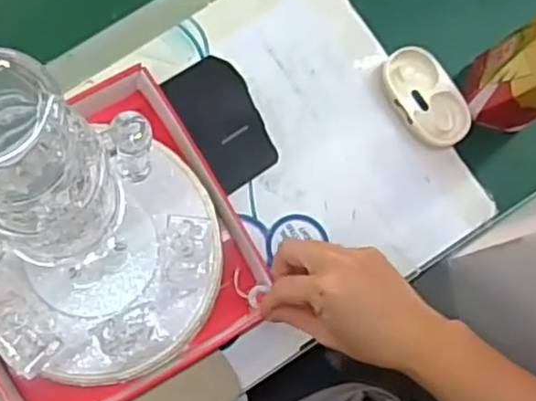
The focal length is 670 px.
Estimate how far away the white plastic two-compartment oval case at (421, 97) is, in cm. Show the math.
Edge pixels: (394, 51), (456, 143)
True span: about 10.0 cm
Apparent span = sqrt((456 - 394)^2 + (143 - 51)^2) = 111 px
Distance = focal length * true span / apparent span = 670 * 10.0 / 111 = 60.4 cm
